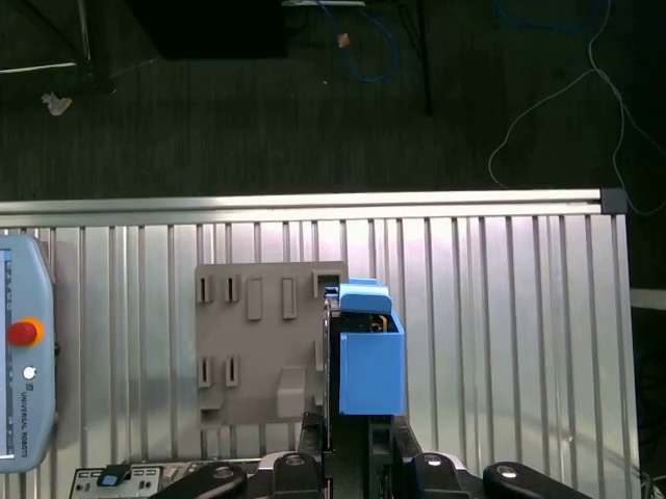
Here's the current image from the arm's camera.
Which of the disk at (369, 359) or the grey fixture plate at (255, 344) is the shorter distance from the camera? The disk
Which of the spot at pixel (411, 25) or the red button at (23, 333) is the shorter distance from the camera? The red button at (23, 333)
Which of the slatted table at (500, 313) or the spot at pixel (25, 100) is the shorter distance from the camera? The slatted table at (500, 313)
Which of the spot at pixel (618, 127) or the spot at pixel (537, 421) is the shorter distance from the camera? The spot at pixel (537, 421)
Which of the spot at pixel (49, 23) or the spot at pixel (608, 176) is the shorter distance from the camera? The spot at pixel (49, 23)
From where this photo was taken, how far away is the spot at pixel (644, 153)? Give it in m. 1.495 m
